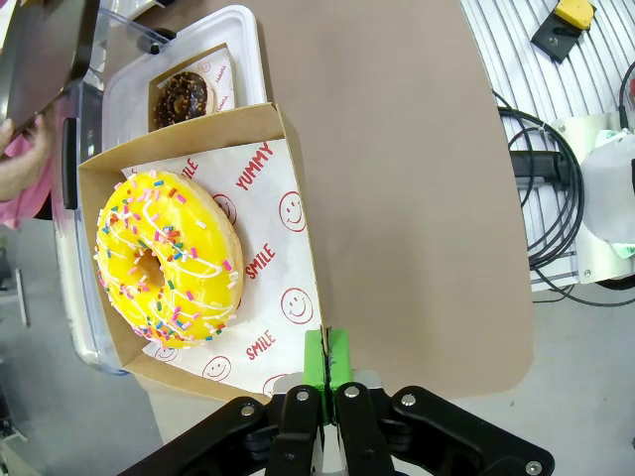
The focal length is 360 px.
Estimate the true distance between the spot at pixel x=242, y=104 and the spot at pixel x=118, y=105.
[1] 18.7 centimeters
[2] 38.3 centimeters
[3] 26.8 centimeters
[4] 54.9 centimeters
3
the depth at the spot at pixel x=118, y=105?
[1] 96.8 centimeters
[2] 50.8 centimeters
2
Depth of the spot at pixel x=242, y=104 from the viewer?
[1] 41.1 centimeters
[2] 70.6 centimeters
1
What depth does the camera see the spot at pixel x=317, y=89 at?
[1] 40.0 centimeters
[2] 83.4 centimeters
1
